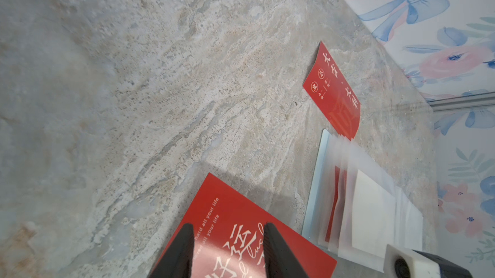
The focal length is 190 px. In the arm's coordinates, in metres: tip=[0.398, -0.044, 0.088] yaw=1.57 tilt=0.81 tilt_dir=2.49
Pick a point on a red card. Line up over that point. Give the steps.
Red card: pixel (328, 88)
Spot straight below the gripper: (181, 199)
Gap right in the picture ~ 0.217 m
Gap up in the picture ~ 0.121 m
Picture right, in the arm's axes = (cos(yaw), sin(yaw)) = (cos(1.57), sin(1.57)) = (0.001, 1.000)
Picture up, in the arm's axes = (-sin(yaw), cos(yaw)) = (-1.000, 0.001)
Move = gap right * picture right + gap up * picture up = 0.217 * (0.001, 1.000) + 0.121 * (-1.000, 0.001) = (-0.121, 0.217) m
Target = tip + move = (0.398, -0.044) + (-0.121, 0.217) = (0.277, 0.173) m
Length of the move = sqrt((-0.121)**2 + 0.217**2) = 0.248 m
Lined up to begin with (within 0.02 m)? 0.248 >= 0.02, so no
